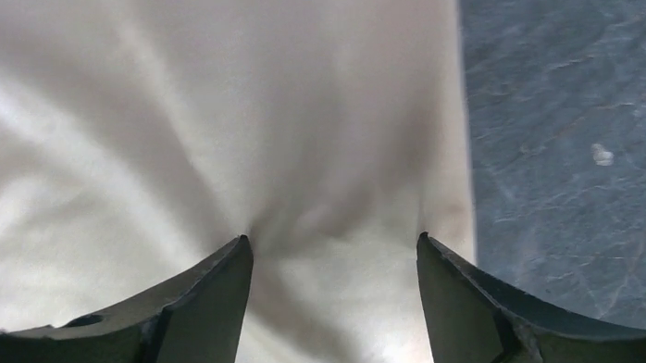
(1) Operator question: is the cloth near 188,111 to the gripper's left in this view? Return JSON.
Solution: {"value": true}
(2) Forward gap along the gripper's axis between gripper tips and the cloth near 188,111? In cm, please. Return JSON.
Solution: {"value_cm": 3.5}
